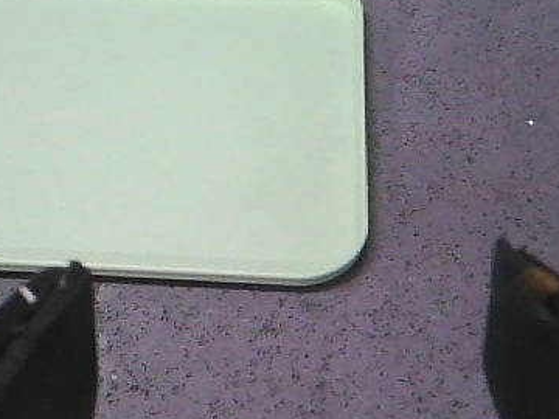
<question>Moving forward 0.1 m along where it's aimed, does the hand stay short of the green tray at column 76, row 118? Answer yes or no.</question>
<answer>Yes.</answer>
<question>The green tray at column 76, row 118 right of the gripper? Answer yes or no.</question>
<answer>No.</answer>
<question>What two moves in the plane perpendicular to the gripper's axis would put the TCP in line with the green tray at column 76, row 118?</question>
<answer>Left 0.121 m, then down 0.095 m.</answer>
